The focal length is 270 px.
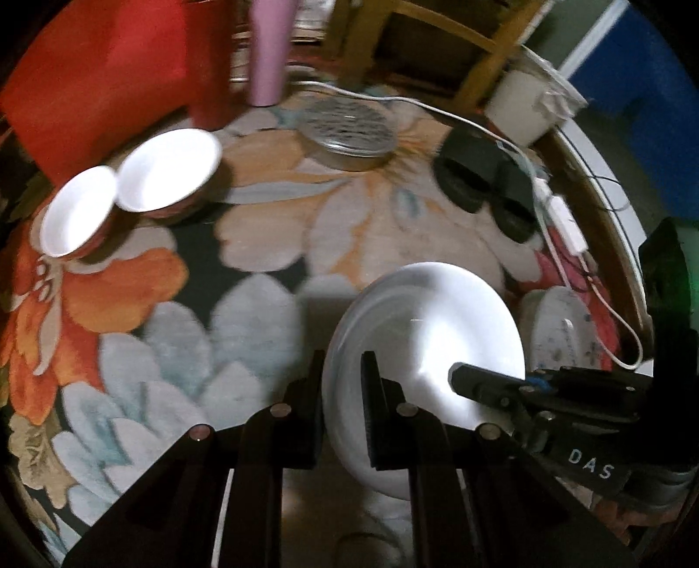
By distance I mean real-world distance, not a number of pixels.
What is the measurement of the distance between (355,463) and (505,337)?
0.097 metres

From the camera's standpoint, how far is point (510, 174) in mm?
344

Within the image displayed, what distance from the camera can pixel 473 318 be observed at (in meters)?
0.131

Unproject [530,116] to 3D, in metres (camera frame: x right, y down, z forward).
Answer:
(0.450, -0.432, 0.445)

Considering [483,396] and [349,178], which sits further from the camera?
[349,178]

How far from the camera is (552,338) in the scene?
271 mm

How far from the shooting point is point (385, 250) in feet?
0.923

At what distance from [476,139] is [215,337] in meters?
0.436

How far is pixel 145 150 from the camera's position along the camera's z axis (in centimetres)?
19.6

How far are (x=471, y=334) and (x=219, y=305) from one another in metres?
0.197

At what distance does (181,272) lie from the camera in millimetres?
215

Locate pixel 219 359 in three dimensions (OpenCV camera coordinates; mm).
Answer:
(-107, 56, 200)

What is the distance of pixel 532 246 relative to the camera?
1.221ft

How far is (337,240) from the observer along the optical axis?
0.270 metres

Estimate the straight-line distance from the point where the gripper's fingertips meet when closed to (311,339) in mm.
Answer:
103

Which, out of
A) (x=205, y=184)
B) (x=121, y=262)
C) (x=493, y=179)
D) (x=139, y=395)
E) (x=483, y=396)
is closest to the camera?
(x=483, y=396)

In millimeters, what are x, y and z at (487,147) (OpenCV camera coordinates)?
(218, -225, 337)

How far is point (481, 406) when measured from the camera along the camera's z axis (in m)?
0.123

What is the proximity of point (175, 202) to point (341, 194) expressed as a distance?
0.589 ft

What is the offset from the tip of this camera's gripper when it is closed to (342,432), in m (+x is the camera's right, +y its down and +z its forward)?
(-0.002, 0.023, -0.030)

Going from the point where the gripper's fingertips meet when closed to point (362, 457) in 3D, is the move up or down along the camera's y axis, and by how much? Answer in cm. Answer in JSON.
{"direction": "down", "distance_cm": 3.4}

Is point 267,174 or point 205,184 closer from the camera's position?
point 205,184

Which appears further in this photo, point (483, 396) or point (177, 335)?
point (177, 335)

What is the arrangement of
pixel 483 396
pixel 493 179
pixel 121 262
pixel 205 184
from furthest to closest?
pixel 493 179 → pixel 205 184 → pixel 121 262 → pixel 483 396

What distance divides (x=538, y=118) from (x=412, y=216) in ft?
1.754

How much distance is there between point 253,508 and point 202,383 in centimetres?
18.0

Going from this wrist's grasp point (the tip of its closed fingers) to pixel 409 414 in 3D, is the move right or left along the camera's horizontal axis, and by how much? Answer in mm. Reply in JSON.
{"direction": "right", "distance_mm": 19}
